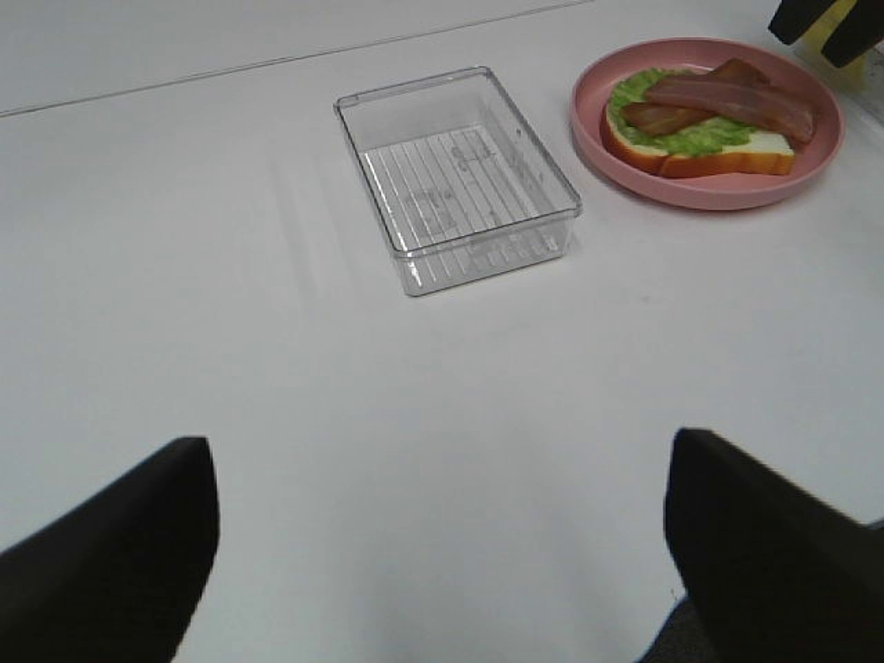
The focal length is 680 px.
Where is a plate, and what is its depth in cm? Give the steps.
Position in the image: (735, 189)
Edge pixels: (572, 123), (843, 123)
Size in the image = 843 - 572 = 271 px
Real size ≈ 20.4 cm
Distance from the camera = focal length * real size / size in the image = 680 * 20.4 / 271 = 51.2 cm
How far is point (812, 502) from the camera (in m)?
0.092
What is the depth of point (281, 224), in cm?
52.6
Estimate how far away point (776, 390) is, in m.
0.412
